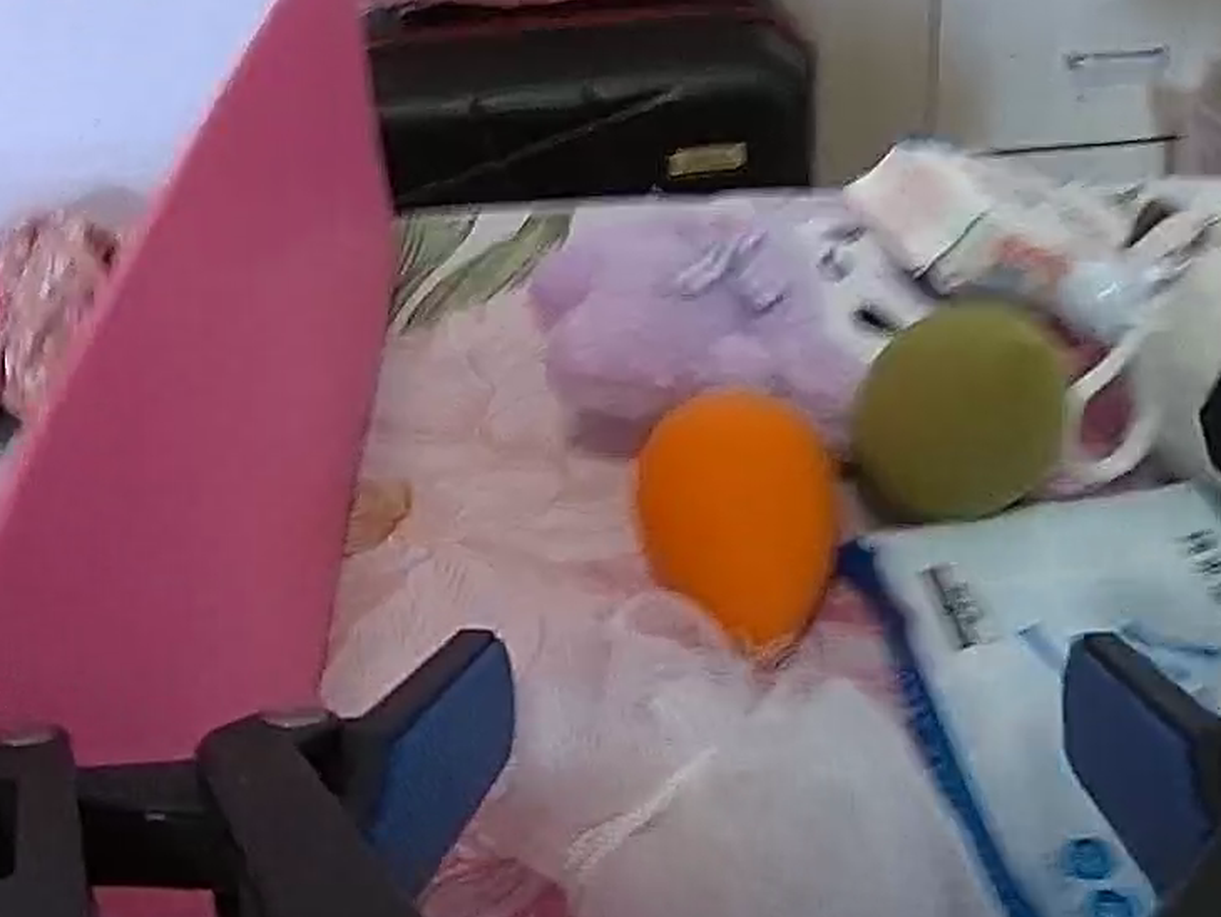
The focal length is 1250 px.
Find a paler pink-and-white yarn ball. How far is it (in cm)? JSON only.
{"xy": [54, 286], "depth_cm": 25.2}
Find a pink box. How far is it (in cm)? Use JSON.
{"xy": [163, 404], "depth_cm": 15.7}
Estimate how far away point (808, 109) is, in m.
0.830
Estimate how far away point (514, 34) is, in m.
0.815
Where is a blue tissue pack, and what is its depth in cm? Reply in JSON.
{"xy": [992, 698], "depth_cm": 20.3}
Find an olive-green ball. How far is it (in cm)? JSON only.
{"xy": [965, 412], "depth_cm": 23.5}
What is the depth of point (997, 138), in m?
1.122
